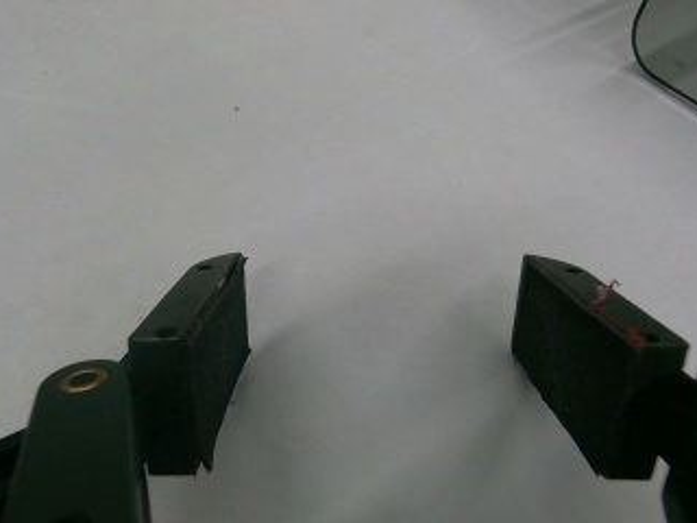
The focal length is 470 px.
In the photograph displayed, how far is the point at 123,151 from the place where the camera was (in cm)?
14.5

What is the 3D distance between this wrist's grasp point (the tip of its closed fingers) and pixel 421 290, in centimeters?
1.2

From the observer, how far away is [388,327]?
11.3 centimetres

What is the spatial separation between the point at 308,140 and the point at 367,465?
0.094 metres

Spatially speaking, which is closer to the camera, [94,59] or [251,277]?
[251,277]

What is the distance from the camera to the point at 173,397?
2.57 inches

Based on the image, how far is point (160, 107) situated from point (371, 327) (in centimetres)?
10.5

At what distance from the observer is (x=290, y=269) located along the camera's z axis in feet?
0.399

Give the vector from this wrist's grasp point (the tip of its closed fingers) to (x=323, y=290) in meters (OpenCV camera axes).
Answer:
(-0.013, 0.000, 0.004)

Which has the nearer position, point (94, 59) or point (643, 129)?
point (643, 129)

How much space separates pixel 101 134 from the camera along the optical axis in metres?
0.149

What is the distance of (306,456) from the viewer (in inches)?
3.86

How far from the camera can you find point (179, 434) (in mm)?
66

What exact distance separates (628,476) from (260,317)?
0.079 m

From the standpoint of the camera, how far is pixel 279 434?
0.329ft

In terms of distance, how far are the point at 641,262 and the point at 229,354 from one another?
0.338 ft

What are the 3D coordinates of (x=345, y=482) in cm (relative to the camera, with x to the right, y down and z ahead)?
(-0.1, 4.5, 9.5)

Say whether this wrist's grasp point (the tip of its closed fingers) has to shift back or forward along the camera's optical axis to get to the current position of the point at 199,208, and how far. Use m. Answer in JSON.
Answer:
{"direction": "forward", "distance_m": 0.019}

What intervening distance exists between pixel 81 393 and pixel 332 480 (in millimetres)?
54

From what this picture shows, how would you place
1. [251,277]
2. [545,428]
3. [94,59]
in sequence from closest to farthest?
[545,428], [251,277], [94,59]

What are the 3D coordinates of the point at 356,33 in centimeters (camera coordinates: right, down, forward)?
(0.3, -8.4, 17.3)

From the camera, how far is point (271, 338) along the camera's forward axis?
0.367ft

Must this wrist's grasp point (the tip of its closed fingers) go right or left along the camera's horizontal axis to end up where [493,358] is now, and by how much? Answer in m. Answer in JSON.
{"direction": "right", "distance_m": 0.026}

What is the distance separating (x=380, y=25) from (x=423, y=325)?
0.396ft

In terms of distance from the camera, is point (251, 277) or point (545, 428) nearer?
point (545, 428)

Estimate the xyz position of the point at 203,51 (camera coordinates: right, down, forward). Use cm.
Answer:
(-5.3, -7.7, 17.0)

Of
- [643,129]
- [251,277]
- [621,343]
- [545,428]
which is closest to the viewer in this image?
[621,343]
